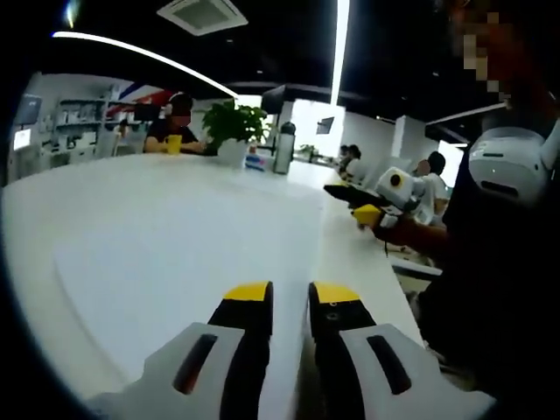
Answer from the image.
true distance the spot at <147, 163> to the spot at <165, 340> (inches) ... 30.8
the spot at <345, 280> observed depth (inches) ... 6.9
depth of the spot at <417, 191> (inches) ... 10.8
distance from camera to the spot at <283, 86> (inches) ... 72.5
